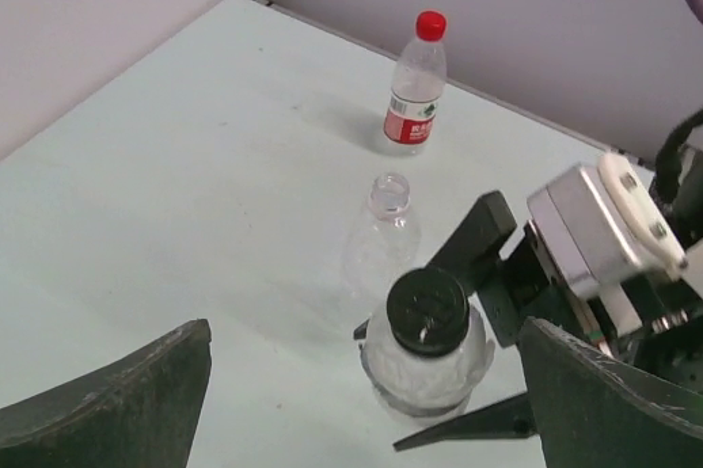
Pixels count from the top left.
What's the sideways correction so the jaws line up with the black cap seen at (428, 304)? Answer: I'd say 2.3 centimeters to the right.
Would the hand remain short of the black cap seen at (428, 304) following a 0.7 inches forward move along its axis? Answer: Yes
